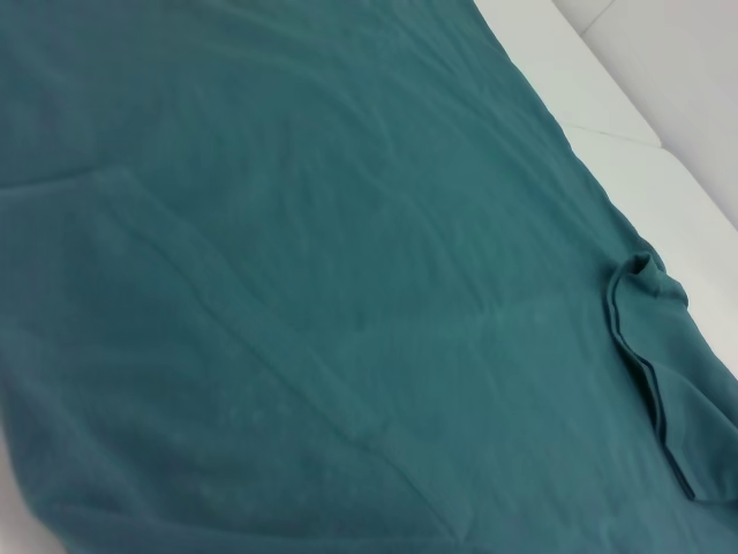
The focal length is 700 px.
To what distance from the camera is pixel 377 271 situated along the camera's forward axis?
1.064 feet

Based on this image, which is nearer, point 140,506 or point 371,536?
point 140,506

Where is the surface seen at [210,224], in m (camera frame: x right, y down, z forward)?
(-0.059, -0.023, 0.277)

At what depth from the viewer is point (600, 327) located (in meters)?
0.427

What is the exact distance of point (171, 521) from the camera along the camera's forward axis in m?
0.196

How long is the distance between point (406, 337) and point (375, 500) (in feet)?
0.277

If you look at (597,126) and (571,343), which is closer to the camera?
(571,343)

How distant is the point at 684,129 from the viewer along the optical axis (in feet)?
2.736

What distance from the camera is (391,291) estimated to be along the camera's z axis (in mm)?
321

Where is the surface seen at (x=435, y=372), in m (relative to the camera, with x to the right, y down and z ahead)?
(0.032, 0.039, 0.304)

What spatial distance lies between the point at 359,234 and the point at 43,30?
0.159m

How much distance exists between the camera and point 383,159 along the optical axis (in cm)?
39.3

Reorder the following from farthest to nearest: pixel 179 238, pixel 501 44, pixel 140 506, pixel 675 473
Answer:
pixel 501 44, pixel 675 473, pixel 179 238, pixel 140 506

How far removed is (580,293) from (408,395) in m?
0.199

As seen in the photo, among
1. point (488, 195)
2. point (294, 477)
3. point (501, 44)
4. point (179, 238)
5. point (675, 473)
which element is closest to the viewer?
point (294, 477)

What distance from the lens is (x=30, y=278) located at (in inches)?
8.48

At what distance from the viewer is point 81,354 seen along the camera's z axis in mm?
209

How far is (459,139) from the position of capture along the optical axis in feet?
1.544

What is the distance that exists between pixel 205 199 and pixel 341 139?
0.384 feet

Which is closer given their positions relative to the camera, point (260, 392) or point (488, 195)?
point (260, 392)

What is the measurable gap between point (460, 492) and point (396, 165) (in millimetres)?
196

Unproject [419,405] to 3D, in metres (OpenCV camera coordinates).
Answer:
(0.023, 0.050, 0.284)

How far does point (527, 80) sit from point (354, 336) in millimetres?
460
